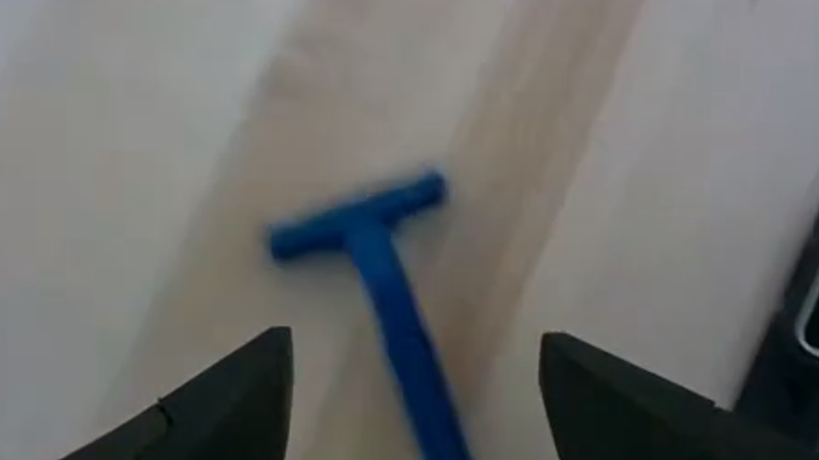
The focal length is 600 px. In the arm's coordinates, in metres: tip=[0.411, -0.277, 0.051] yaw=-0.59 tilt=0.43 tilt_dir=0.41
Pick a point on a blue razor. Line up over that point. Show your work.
Blue razor: pixel (396, 310)
Spot straight below the gripper: (376, 334)
Error right in the image ≈ 0.005 m
Error up in the image ≈ 0.006 m
Image right, in the arm's axes = (cos(yaw), sin(yaw)) = (cos(-0.59), sin(-0.59)) = (0.831, -0.556)
Image up, in the arm's axes = (-sin(yaw), cos(yaw)) = (0.556, 0.831)
Move = error right · image right + error up · image up = 0.005 · (0.831, -0.556) + 0.006 · (0.556, 0.831) = (0.007, 0.002) m
Goal = tip + move = (0.411, -0.277) + (0.007, 0.002) = (0.418, -0.275) m
Distance to move = √(0.007² + 0.002²) = 0.007 m
Lined up already (within 0.02 m)? 0.007 < 0.02, so yes
